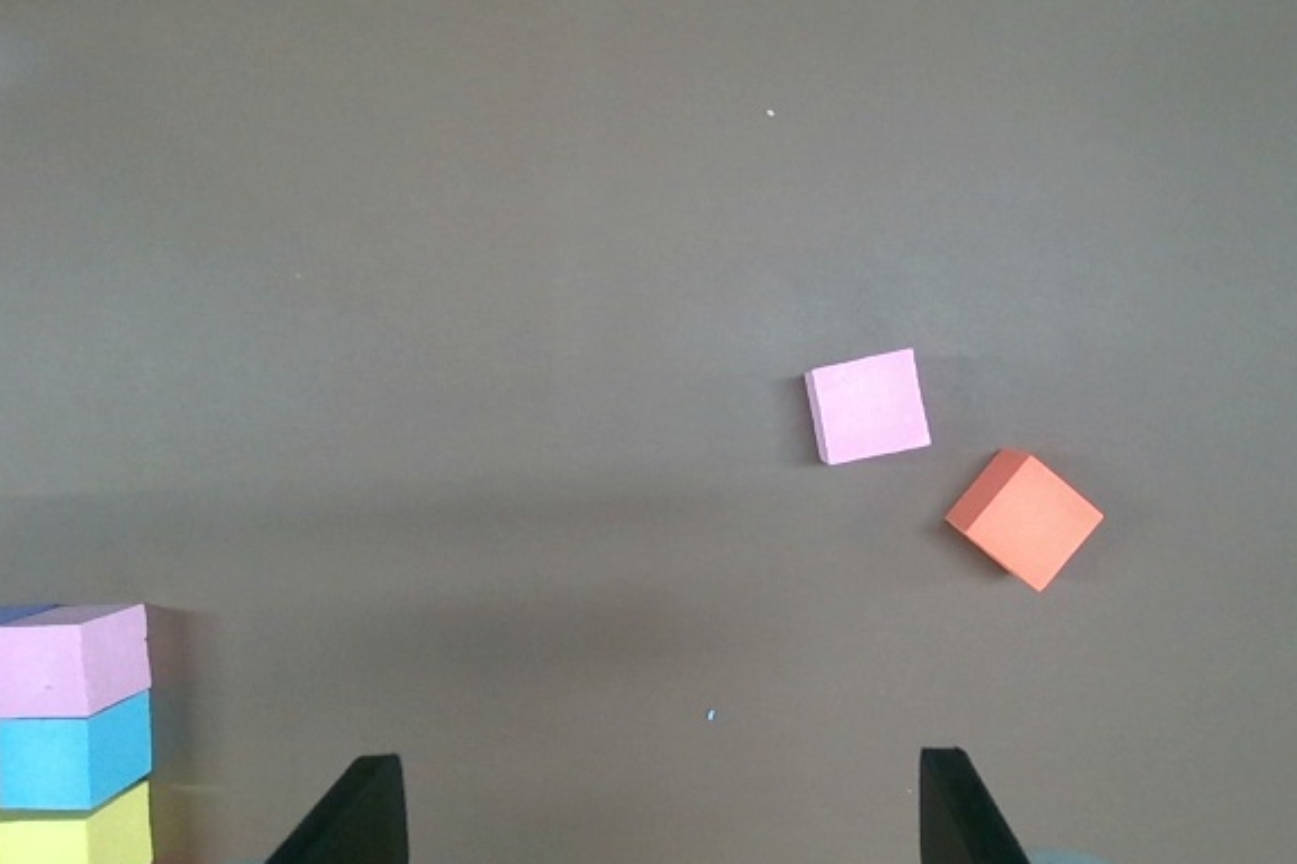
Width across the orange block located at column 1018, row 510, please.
7.2 cm
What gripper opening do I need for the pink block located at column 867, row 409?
6.4 cm
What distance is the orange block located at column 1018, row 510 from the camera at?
53.0 cm
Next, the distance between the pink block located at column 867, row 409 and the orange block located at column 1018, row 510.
11.1 cm
